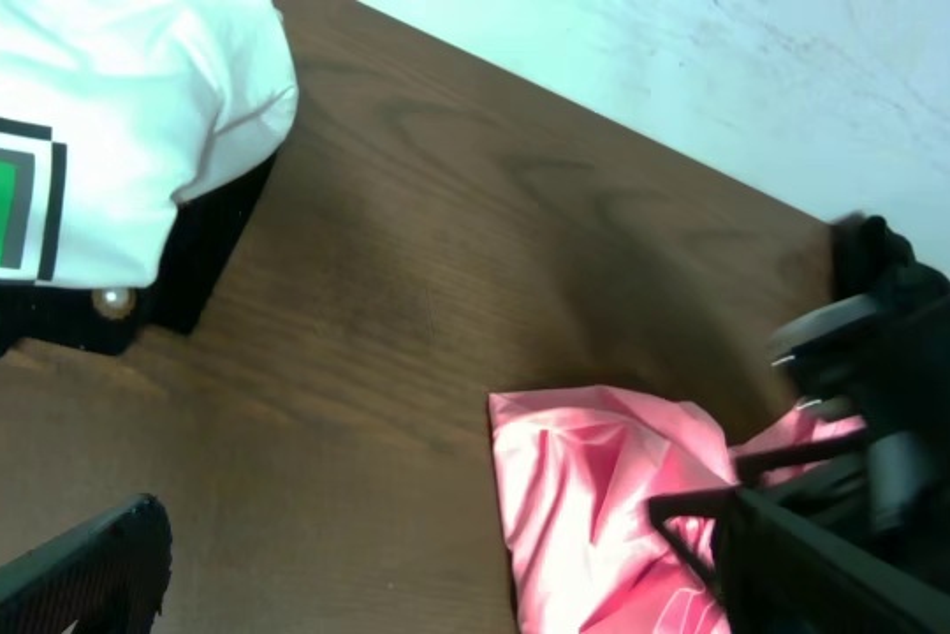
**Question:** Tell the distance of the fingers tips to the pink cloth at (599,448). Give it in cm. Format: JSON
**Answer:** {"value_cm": 30.7}

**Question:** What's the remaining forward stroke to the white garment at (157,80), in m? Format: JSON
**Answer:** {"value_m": 0.229}

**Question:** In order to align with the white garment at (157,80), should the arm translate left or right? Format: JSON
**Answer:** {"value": "left"}

